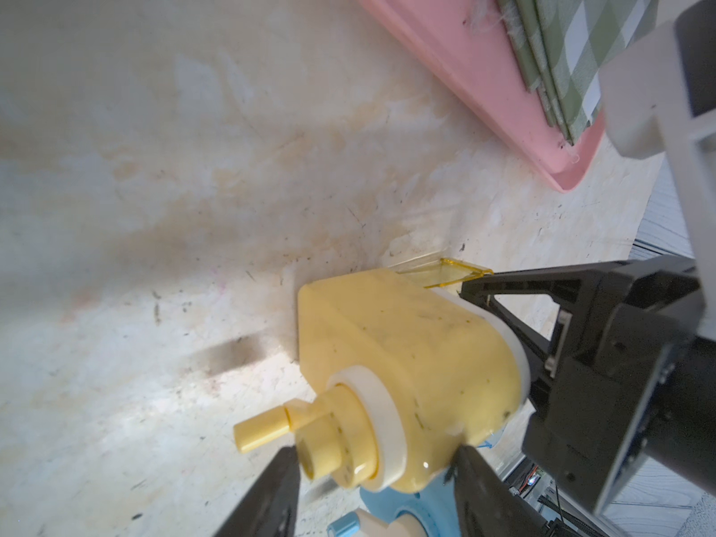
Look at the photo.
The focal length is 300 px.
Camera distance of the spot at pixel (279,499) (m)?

~0.072 m

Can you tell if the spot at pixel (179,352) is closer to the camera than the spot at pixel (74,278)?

no

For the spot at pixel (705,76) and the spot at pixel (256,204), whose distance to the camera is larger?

the spot at pixel (256,204)

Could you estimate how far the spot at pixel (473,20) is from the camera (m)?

~0.140 m

